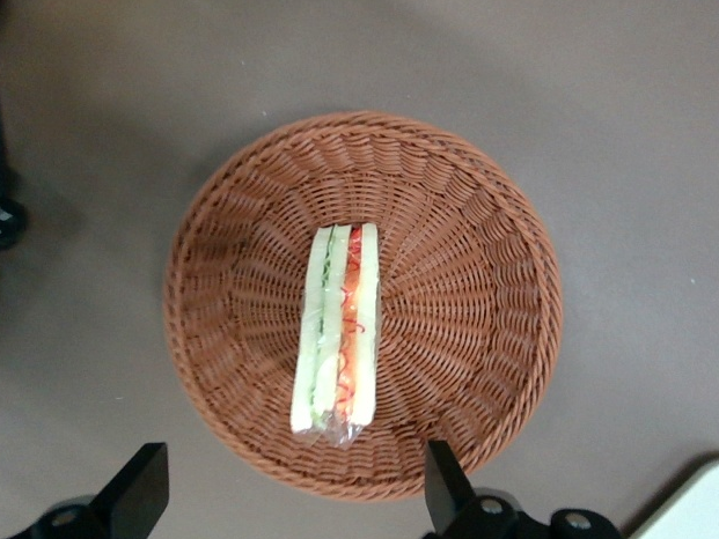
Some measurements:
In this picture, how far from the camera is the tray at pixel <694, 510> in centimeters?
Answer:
38
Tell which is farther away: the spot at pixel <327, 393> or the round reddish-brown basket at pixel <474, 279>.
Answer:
round reddish-brown basket at pixel <474, 279>
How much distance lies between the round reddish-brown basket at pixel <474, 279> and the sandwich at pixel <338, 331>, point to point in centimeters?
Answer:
13
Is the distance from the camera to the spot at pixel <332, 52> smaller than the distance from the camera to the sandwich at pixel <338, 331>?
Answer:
No.
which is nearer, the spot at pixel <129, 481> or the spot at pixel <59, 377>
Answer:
spot at pixel <129, 481>
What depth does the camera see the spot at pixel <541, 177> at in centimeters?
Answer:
35
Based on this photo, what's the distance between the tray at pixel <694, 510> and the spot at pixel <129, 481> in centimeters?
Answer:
46
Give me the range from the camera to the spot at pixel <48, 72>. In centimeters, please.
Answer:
37
